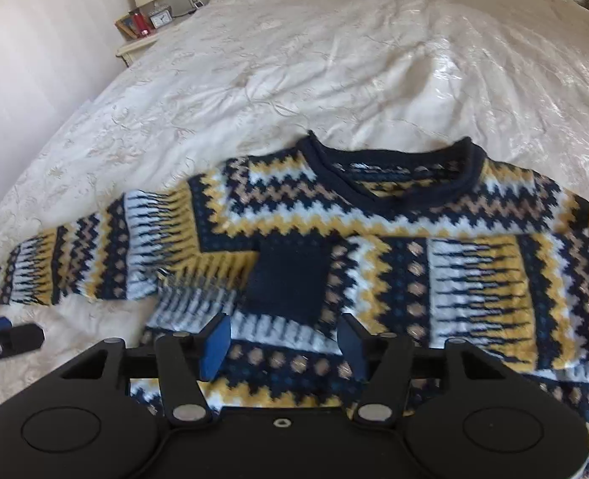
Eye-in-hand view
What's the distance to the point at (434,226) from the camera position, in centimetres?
About 25.0 centimetres.
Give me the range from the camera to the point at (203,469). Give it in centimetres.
About 4.0 centimetres.
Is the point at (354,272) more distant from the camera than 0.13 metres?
Yes.
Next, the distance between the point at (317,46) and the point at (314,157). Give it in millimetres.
About 338 millimetres.
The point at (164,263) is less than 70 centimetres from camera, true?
Yes.
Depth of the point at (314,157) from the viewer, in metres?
About 0.318 metres.
